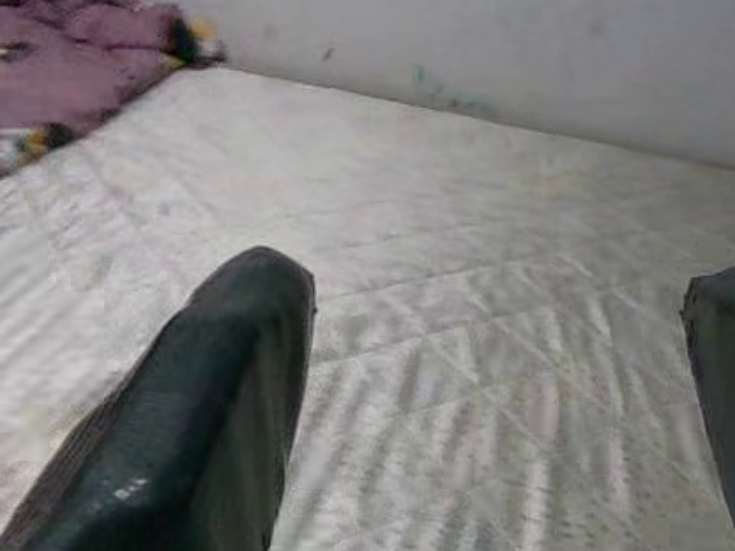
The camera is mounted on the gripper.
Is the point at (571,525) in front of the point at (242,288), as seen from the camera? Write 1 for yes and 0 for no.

0

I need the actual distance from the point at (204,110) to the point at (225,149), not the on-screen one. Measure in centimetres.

Approximately 16.9 cm

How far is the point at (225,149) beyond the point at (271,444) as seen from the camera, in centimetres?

Approximately 106.5 cm

